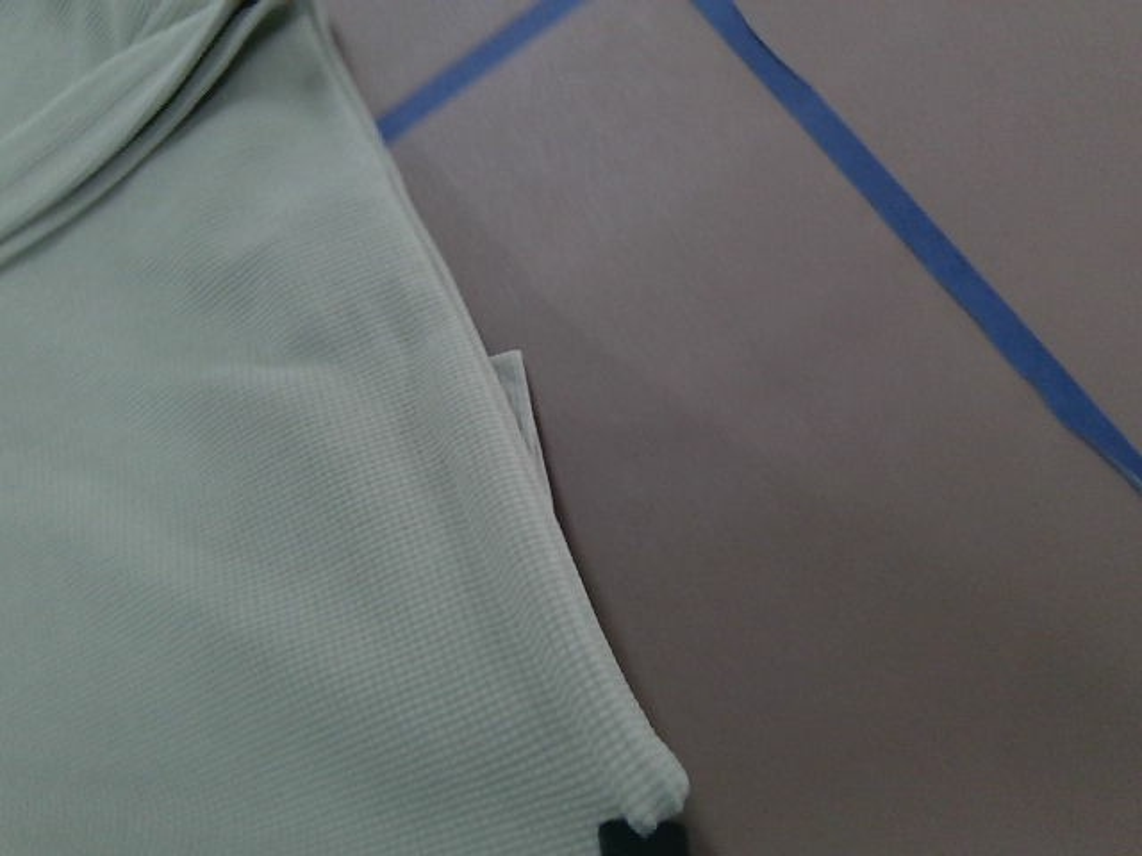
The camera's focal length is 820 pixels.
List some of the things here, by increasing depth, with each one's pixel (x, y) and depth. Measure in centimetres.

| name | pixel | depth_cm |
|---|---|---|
| blue tape strip | [1014, 339] | 22.0 |
| blue tape strip | [523, 29] | 26.2 |

